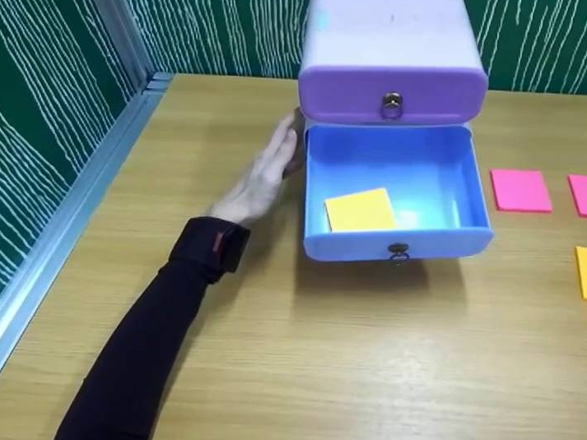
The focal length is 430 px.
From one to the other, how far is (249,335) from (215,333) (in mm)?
39

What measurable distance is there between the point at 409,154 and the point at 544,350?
0.909ft

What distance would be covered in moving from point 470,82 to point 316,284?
0.29m

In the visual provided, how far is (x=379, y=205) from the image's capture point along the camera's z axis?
1.660ft

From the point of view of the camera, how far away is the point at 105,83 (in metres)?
0.82

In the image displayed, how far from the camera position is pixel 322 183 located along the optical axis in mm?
527

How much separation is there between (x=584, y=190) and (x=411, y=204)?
0.947 feet

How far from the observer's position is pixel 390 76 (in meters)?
0.44

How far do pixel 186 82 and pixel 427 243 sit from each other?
0.56 meters

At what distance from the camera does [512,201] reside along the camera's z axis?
576 mm

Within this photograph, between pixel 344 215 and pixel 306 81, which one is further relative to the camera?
pixel 344 215

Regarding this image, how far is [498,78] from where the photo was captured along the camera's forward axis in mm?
749

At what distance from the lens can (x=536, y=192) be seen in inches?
22.86

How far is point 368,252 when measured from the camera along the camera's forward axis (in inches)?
18.05

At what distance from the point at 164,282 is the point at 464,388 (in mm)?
325

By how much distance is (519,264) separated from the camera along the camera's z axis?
0.52 meters

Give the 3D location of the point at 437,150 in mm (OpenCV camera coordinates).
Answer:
(184, -89, 536)

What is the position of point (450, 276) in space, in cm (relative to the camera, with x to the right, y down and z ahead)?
(19.6, 7.1, 52.3)

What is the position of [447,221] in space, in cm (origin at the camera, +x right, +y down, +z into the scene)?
(17.8, 0.2, 48.5)
